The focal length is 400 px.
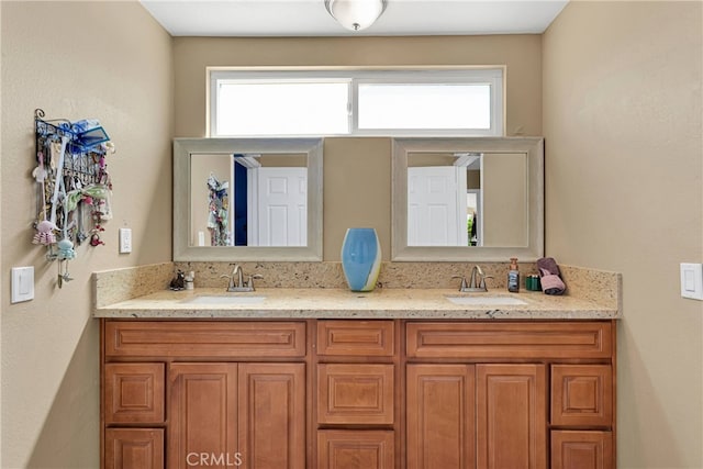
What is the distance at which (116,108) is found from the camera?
1.81 meters

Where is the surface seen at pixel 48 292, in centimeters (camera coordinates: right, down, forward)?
(-107, 21, 142)

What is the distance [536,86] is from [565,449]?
1.89 meters

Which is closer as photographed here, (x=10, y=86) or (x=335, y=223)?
(x=10, y=86)

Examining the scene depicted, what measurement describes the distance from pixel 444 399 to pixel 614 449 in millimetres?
732

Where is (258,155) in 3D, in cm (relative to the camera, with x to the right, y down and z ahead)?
(-54, -46, 234)

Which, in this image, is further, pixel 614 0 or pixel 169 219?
pixel 169 219

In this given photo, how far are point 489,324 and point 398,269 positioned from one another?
722 millimetres

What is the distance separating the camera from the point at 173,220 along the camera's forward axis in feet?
7.66

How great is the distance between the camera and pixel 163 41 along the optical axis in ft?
7.34

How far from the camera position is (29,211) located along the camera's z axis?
52.2 inches

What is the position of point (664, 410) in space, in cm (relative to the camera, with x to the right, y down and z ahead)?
(109, 61, 140)

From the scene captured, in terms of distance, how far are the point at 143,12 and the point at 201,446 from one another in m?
2.09

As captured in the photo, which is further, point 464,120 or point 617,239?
point 464,120

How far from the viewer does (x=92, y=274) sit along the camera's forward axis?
166 cm

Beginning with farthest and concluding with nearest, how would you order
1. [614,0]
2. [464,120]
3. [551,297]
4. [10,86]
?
[464,120]
[551,297]
[614,0]
[10,86]

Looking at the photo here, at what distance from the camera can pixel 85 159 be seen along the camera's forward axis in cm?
158

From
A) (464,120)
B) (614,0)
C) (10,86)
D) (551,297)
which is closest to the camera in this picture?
(10,86)

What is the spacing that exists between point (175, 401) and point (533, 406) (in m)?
1.50

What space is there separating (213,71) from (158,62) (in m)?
0.31

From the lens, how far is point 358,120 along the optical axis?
2.40 meters

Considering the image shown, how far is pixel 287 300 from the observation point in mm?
1915

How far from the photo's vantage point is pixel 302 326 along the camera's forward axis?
1.70m
